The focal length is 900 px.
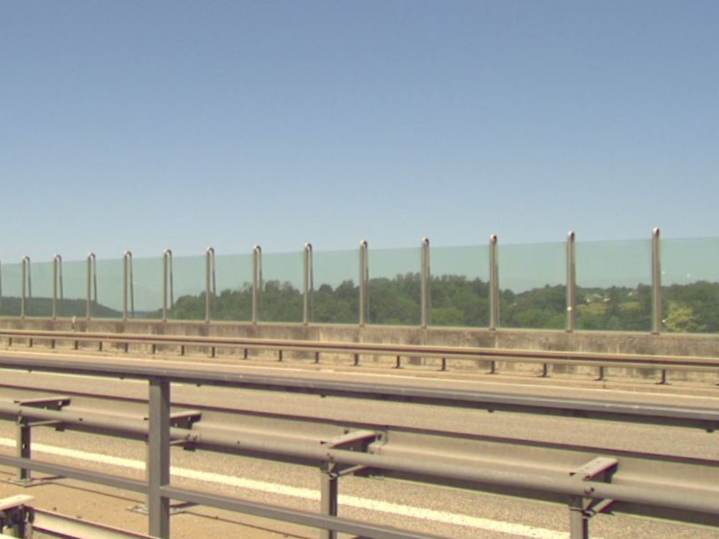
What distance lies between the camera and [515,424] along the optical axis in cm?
1377

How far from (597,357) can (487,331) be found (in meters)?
3.49

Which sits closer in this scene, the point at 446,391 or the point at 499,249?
the point at 446,391

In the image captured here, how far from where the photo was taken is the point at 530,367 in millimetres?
24493

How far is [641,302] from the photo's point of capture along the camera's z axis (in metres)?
23.3

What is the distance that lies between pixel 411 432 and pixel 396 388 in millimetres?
9084

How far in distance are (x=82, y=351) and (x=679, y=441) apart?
25.4m

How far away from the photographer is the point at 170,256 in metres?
31.5

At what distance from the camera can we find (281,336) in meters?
28.4

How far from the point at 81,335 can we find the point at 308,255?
10.6 metres

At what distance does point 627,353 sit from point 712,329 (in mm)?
1872

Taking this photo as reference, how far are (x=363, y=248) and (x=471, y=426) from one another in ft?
47.4

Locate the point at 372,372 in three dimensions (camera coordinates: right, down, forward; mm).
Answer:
(267, 2787, 25498)

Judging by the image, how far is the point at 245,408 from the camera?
14642 millimetres

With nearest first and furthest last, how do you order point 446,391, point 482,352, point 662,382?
point 446,391
point 662,382
point 482,352

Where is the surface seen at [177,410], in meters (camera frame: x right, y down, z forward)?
(-2.81, 2.14, 13.64)

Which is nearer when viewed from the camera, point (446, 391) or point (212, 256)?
point (446, 391)

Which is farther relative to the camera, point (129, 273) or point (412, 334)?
point (129, 273)

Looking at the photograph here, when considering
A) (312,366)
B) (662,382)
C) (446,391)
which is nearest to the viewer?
(446,391)

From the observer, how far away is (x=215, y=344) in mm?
28206

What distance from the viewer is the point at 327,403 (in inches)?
628

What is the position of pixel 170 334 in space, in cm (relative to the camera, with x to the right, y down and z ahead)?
(-662, 220, 3088)

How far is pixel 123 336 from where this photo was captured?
105 ft
